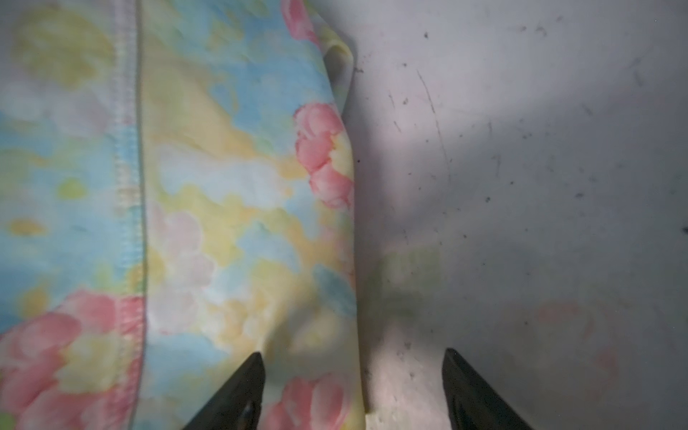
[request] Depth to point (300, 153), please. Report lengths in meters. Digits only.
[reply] 0.098
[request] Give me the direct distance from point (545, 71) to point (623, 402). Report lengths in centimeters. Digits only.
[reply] 11.1
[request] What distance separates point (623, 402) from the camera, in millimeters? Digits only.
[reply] 78
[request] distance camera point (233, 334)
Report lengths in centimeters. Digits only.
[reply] 8.8
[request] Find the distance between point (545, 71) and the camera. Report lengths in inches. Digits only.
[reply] 3.6
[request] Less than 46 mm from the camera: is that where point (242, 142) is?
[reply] no
